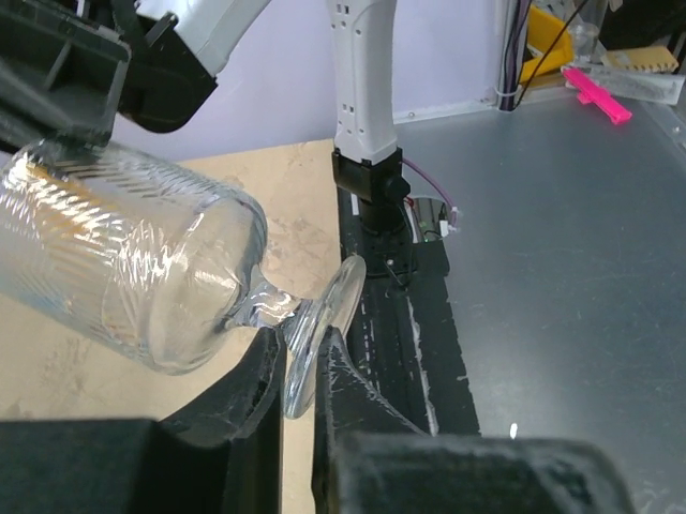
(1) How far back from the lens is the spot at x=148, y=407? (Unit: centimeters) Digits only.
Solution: 54.8
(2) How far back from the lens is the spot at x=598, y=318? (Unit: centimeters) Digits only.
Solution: 53.9
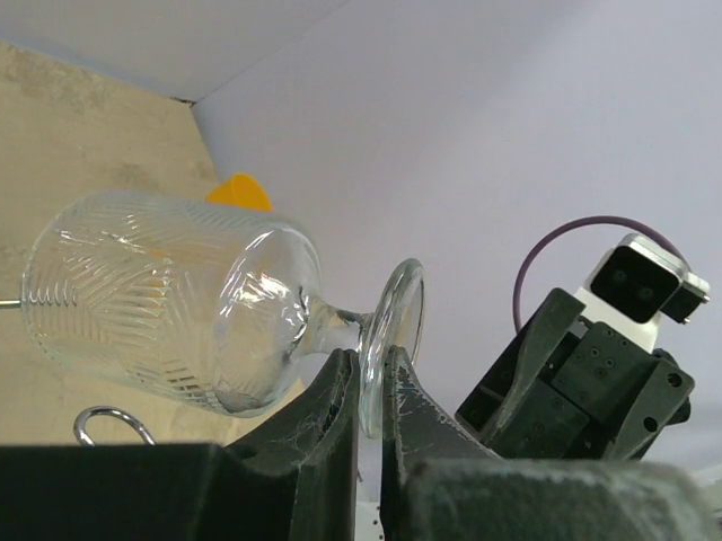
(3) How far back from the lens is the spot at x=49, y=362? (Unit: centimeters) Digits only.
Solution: 54.8
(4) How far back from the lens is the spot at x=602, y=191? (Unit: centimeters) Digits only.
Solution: 74.8
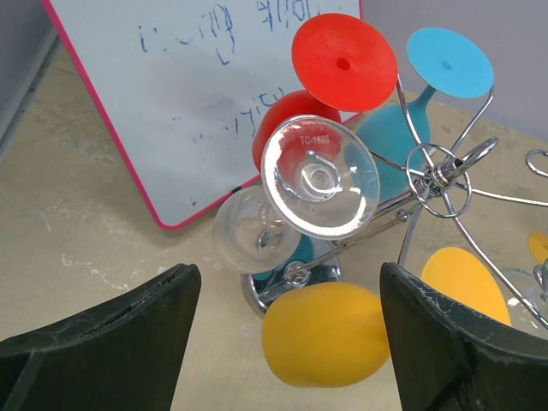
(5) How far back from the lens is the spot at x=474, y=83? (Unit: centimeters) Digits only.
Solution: 27.3
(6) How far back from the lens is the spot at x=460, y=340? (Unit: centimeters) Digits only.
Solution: 7.1
